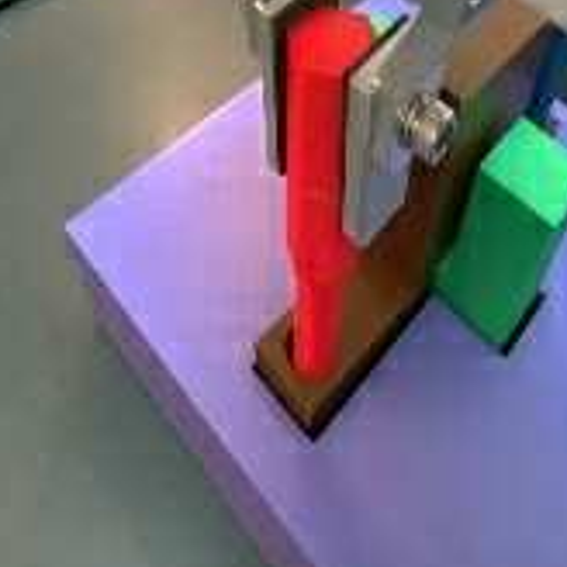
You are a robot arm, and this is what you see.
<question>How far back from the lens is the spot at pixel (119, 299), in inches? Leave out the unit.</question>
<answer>8.8</answer>
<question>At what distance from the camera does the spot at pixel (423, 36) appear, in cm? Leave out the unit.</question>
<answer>10.9</answer>
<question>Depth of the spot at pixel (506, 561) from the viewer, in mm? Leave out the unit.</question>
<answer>175</answer>
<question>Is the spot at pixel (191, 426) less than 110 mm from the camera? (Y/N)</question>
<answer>N</answer>
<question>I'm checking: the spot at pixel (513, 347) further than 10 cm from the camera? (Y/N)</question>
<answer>Y</answer>
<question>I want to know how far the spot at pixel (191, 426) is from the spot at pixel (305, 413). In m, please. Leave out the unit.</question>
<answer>0.055</answer>
